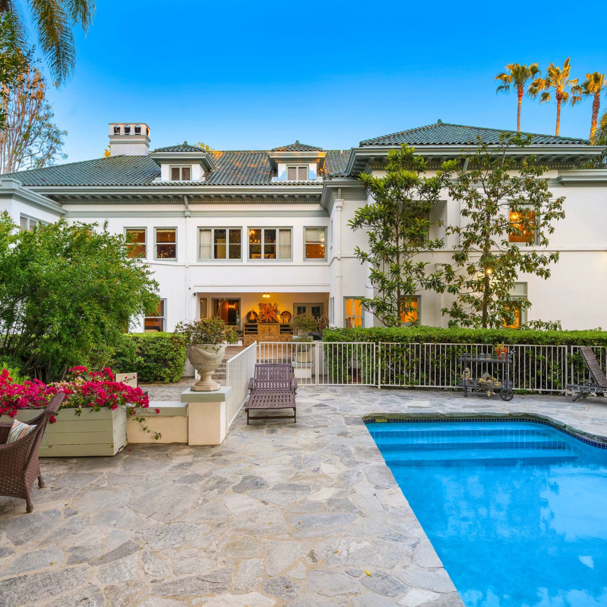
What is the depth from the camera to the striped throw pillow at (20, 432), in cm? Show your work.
Edges: (16, 420), (10, 442)
Real span parallel to the image plane ≈ 25.3 cm
Apparent span = √((16 - 10)² + (442 - 420)²) = 23 px
Focal length ≈ 410 px
Depth = focal length × real span / apparent span = 410 × 25.3 / 23 = 451.0 cm
